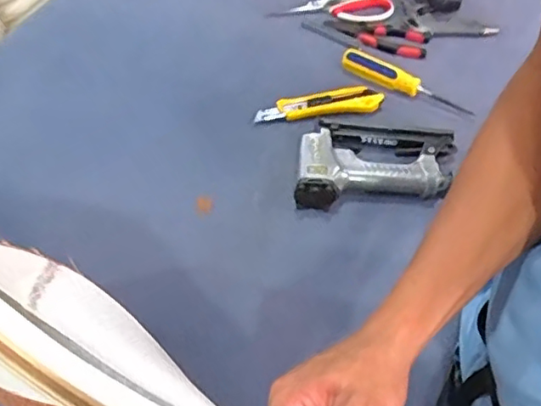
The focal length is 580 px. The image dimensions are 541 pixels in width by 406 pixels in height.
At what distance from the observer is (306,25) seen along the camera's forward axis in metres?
0.92

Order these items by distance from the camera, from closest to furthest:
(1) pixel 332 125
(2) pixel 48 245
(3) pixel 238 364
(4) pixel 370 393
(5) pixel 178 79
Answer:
(4) pixel 370 393 → (3) pixel 238 364 → (2) pixel 48 245 → (1) pixel 332 125 → (5) pixel 178 79

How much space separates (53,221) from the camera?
679 mm

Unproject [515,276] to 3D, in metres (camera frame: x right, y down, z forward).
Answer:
(0.176, 0.052, 0.399)

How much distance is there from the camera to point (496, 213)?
1.245ft

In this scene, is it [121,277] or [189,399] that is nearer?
[189,399]

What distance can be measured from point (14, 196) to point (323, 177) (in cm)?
35.4

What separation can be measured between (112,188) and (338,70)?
1.153ft

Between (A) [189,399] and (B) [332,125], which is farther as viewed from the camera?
(B) [332,125]

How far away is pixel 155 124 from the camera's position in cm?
80.3

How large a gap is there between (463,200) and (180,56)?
597 mm

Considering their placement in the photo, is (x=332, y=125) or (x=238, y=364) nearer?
(x=238, y=364)

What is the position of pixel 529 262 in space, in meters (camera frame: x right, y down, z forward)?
(0.180, 0.042, 0.388)

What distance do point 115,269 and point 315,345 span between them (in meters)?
0.23

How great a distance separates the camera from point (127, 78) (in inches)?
33.76

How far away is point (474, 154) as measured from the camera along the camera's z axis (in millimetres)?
405

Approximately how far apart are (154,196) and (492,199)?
0.44 metres

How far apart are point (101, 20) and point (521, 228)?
74.0 cm

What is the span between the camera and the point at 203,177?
0.74m

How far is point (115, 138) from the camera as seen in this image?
78.3 centimetres

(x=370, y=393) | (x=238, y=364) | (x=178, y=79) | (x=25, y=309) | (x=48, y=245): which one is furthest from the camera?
(x=178, y=79)

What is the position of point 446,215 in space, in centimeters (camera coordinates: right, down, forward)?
(12.0, 0.9, 39.0)

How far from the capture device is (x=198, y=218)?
0.70m
